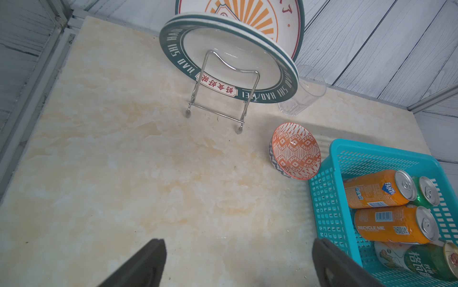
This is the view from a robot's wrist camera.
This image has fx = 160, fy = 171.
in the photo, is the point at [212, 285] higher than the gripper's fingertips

no

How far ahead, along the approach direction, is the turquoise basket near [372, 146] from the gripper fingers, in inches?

9.0in

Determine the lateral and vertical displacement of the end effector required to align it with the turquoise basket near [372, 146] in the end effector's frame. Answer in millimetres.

278mm to the right / 51mm down

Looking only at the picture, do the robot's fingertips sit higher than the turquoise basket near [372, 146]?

no

